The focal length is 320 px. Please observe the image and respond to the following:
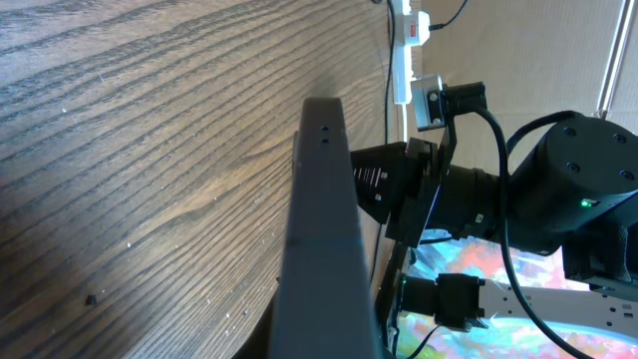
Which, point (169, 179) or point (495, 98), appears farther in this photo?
point (495, 98)

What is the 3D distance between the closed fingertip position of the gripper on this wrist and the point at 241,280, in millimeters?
131

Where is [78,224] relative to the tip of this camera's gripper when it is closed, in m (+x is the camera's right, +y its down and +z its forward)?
(-0.089, -0.017, 0.024)

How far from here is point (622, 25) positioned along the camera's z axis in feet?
2.364

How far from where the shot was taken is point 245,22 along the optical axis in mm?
201

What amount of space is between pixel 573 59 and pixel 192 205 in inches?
38.03

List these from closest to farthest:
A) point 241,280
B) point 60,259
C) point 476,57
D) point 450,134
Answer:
1. point 60,259
2. point 241,280
3. point 450,134
4. point 476,57

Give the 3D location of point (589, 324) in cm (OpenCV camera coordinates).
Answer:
(34.2, 18.3, 40.7)

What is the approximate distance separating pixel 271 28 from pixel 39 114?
6.27 inches

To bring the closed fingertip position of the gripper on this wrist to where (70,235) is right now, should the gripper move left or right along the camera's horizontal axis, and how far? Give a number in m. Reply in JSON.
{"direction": "left", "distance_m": 0.090}

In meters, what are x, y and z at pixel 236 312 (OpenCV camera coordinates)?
(-0.054, 0.085, 0.208)

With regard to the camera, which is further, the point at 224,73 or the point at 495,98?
the point at 495,98

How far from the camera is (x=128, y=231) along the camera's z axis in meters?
0.137

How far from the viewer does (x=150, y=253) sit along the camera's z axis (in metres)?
0.148

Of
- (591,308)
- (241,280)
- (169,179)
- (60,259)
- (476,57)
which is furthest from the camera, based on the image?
(476,57)

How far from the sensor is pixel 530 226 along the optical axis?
0.790ft

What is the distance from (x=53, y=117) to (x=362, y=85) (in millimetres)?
358

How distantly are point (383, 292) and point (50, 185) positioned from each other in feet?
1.768

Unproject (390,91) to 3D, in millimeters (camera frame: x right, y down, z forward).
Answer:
(122, -155, 564)

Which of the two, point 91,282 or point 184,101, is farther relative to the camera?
point 184,101

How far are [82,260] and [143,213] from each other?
0.029 metres

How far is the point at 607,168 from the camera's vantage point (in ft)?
0.618

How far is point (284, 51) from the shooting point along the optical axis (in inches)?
9.62

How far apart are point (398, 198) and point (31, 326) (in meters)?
0.235

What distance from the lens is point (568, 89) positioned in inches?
31.92

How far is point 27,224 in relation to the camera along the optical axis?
105 mm

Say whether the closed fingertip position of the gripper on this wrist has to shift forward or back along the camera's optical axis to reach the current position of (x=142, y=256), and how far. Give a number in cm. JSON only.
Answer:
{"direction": "forward", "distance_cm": 4.9}
